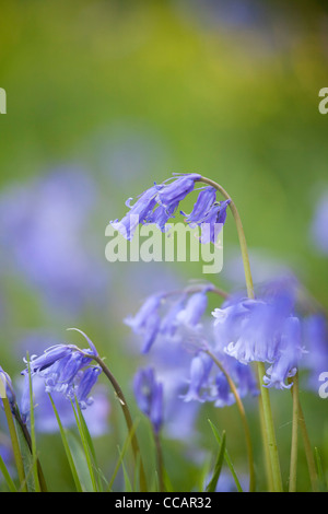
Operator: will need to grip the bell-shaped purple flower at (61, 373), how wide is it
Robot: about 4.2 centimetres
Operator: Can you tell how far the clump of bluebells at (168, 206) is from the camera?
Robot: about 43.8 centimetres
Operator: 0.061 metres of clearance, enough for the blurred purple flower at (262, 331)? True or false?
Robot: true
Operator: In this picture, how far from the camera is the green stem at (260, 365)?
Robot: about 43.6 centimetres
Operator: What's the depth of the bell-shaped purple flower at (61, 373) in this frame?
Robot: about 43.1 centimetres
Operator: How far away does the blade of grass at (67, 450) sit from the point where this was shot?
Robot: about 42.9 centimetres
